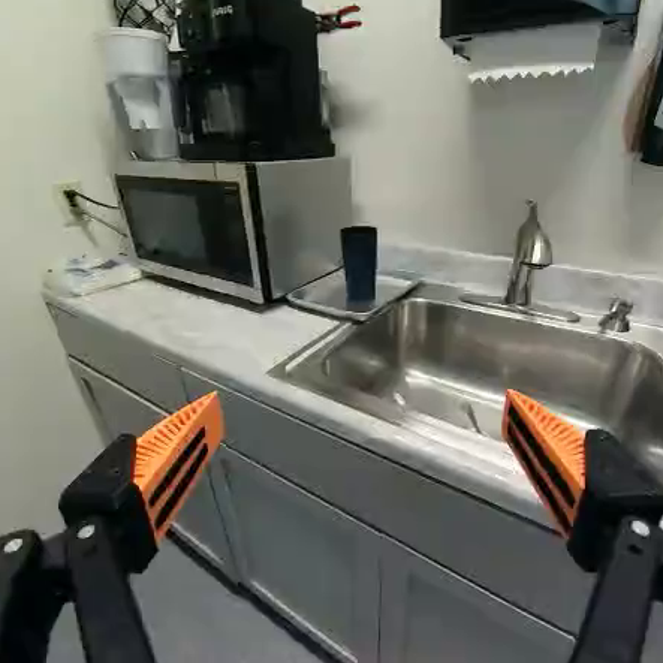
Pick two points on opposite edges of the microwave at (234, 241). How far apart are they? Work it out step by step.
True size ≈ 29.4 cm
Opposite edges: (233, 163), (236, 297)
Size in the image = sqrt((236 - 233)^2 + (297 - 163)^2) = 134 px
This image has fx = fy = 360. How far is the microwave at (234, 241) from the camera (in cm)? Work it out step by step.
Depth = focal length * true size / size in the image = 360 * 29.4 / 134 = 79.0 cm
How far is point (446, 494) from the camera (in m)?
0.469
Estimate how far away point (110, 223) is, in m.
1.062
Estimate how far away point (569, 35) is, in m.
0.548
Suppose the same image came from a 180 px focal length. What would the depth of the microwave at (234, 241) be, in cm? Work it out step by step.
Depth = focal length * true size / size in the image = 180 * 29.4 / 134 = 39.5 cm
